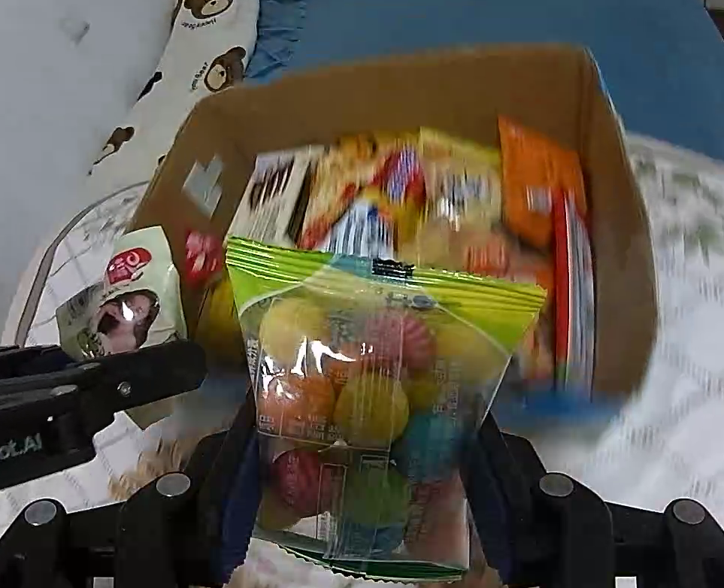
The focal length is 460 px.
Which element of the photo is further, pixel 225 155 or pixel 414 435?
pixel 225 155

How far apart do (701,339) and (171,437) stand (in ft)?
1.364

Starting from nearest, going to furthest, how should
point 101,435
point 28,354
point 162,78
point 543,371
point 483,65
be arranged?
point 28,354 → point 543,371 → point 483,65 → point 101,435 → point 162,78

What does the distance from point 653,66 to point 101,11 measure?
138.4 centimetres

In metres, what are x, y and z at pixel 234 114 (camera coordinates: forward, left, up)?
(0.390, 0.115, 0.161)

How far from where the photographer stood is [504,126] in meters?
0.324

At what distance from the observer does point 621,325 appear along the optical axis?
21.6 cm

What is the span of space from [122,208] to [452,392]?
0.533 meters

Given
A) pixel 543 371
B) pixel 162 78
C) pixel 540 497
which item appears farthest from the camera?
pixel 162 78

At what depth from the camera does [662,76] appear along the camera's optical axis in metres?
0.650

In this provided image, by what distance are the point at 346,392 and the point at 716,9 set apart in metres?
1.989

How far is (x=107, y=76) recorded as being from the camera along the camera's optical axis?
1.070 metres

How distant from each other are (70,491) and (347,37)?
108.8 centimetres

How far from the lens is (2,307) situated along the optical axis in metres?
0.872

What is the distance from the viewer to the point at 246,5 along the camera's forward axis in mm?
1172

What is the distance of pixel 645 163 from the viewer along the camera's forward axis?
1.147ft

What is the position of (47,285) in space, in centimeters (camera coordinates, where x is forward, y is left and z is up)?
(47.2, 37.9, 0.6)

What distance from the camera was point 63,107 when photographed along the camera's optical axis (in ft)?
3.167

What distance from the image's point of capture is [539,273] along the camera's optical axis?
0.281 metres

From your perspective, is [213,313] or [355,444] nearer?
[355,444]

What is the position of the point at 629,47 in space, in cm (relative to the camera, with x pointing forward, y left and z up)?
(69.6, -51.6, 46.5)

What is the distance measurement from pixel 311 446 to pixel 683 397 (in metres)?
0.266

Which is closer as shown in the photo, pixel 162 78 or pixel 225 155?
pixel 225 155
